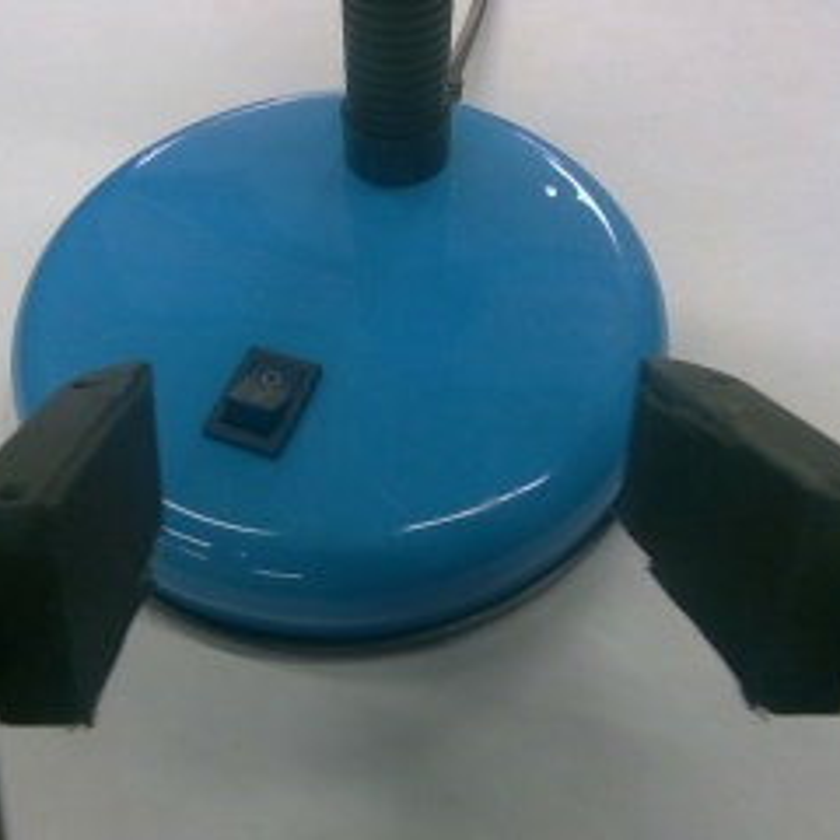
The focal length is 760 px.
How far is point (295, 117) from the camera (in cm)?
18.8
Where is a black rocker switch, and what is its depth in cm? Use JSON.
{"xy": [253, 414], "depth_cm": 13.9}
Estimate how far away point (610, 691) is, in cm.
13.5
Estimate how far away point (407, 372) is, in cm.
14.6
